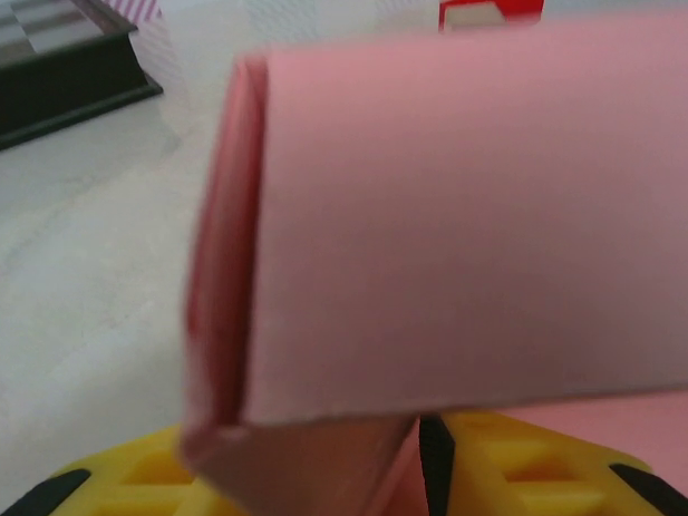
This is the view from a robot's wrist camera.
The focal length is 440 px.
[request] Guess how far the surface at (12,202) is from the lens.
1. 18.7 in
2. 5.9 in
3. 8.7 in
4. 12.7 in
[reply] 3
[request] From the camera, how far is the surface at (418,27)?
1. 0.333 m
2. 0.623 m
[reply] 1
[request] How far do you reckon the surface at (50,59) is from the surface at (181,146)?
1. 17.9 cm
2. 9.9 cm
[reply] 2
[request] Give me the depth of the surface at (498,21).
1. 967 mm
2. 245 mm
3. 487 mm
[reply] 2
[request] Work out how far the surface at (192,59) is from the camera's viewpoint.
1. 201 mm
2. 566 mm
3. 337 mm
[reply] 3
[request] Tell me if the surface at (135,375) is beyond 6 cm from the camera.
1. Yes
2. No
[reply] 1
